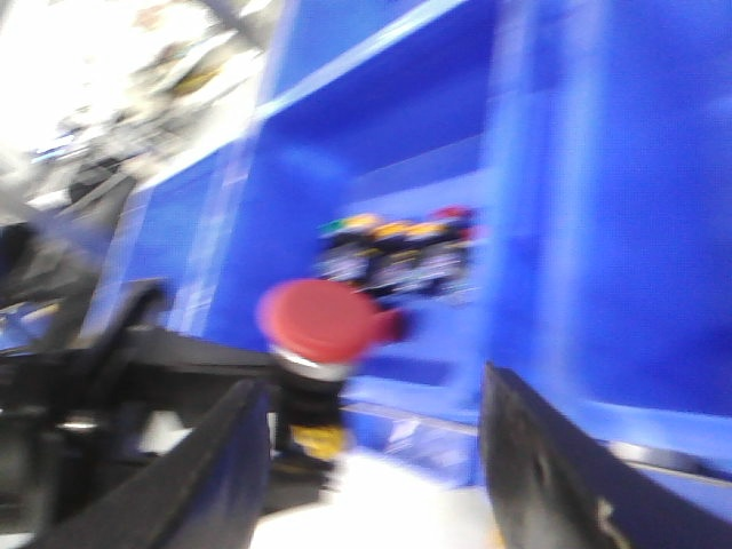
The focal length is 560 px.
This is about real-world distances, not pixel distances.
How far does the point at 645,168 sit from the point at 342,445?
0.750ft

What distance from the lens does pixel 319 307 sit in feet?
0.58

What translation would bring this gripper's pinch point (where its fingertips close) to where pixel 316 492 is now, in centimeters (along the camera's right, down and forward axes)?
(-1.9, 4.8, 7.8)

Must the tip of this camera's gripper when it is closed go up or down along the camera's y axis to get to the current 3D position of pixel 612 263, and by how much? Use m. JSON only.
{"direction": "up", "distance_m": 0.031}

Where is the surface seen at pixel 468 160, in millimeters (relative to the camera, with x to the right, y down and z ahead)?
(102, -106, 582)

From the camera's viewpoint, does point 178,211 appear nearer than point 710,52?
No

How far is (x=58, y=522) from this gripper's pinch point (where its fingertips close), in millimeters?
128

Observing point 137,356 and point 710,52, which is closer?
point 137,356

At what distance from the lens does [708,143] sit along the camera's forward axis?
363 mm

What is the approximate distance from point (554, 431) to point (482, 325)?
217 millimetres

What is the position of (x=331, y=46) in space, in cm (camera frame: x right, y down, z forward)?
(-5.3, -29.5, 76.7)

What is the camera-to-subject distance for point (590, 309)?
10.27 inches

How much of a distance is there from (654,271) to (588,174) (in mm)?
68

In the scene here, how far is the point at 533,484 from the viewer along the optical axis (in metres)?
0.09

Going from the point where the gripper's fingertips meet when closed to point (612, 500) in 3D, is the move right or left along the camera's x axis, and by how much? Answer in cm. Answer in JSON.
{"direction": "right", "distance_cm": 2.9}

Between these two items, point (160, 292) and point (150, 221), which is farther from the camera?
point (150, 221)

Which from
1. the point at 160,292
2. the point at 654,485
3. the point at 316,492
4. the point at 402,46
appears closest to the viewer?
the point at 654,485

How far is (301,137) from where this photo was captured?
0.69 meters

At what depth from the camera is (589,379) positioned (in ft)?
0.82

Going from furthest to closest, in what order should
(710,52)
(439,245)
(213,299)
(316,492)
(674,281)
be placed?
1. (213,299)
2. (439,245)
3. (710,52)
4. (674,281)
5. (316,492)

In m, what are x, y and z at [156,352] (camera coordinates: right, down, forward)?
(-0.082, 0.034, 0.215)

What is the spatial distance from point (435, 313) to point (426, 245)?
69 millimetres

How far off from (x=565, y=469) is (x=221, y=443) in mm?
51

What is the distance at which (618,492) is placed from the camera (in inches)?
2.82

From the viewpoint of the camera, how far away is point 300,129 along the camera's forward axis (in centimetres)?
67.7

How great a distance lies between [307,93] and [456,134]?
0.548 feet

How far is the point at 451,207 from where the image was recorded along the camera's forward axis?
0.55 metres
